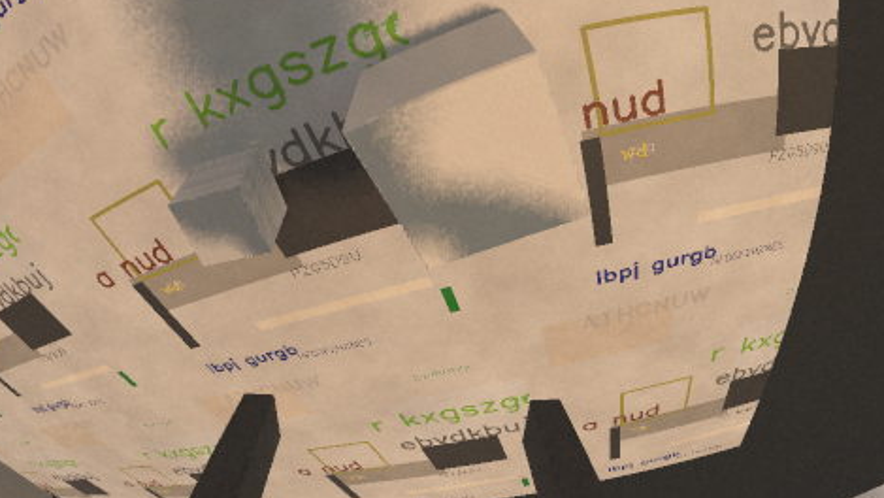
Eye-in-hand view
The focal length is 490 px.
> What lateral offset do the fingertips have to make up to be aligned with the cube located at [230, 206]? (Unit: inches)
Left by 2.7 inches
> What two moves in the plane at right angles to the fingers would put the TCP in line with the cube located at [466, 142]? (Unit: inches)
Right by 0.7 inches, then up by 3.0 inches
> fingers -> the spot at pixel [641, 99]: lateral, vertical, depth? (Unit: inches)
Right by 4.0 inches, then up by 3.8 inches, then forward by 3.3 inches
